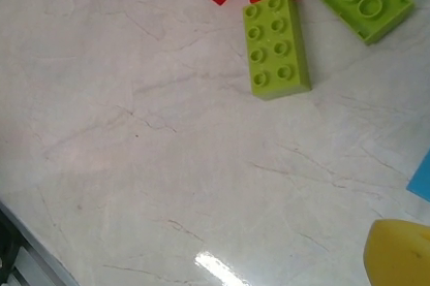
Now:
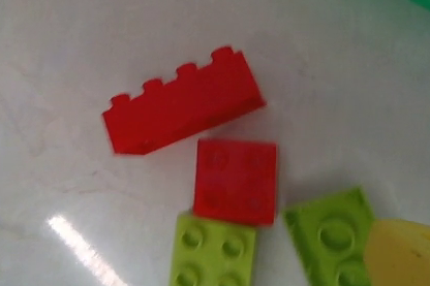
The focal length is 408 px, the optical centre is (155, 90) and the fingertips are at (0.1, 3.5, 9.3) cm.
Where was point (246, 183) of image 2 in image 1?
out of view
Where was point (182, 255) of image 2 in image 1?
[248, 23]
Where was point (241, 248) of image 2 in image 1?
[278, 1]
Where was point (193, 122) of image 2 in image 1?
out of view
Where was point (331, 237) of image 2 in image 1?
out of view
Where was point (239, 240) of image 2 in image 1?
out of view
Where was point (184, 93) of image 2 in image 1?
out of view
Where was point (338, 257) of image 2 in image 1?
out of view
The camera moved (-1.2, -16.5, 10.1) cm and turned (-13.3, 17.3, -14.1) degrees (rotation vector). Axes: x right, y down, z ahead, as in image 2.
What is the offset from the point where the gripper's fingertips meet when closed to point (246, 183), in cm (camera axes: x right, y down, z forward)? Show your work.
Match in image 1: out of view, so can't triangulate
Depth: about 15.9 cm
Right of the camera = (x - centre x) * depth / focal length = (246 - 155) * 15.9 / 408 = 3.5 cm
Down from the camera = (y - centre y) * depth / focal length = (183 - 90) * 15.9 / 408 = 3.6 cm
Offset = (right, down, depth) - fingertips = (3.5, 3.6, 15.9) - (0.1, 3.5, 9.3) = (3.4, 0.1, 6.6) cm
Between the fingers? no
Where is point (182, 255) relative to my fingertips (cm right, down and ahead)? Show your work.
Match in image 1: (248, 23)
Lens distortion: small
With the camera's turn undone = (248, 23) rotated by (13.3, -17.3, 14.1) degrees = (152, -65)
Shift in y = -65 - 255 = -320 px
Pixels from centre = -65 - 90 = -155 px
Depth = (focal length * move down - pixels from centre * move ahead) / shift = (408 * (-16.5) - (-155) * 10.1) / (-320) = (-6732 - (-1565.5)) / (-320) = -5166.5 / (-320) = 16.1 cm
Right of the camera = (x - centre x) * depth / focal length = (182 - 155) * 16.1 / 408 = 1.1 cm
Down from the camera = (y - centre y) * depth / focal length = (255 - 90) * 16.1 / 408 = 6.5 cm
Offset = (right, down, depth) - fingertips = (1.1, 6.5, 16.1) - (0.1, 3.5, 9.3) = (1.0, 3.0, 6.8) cm
Between the fingers? no
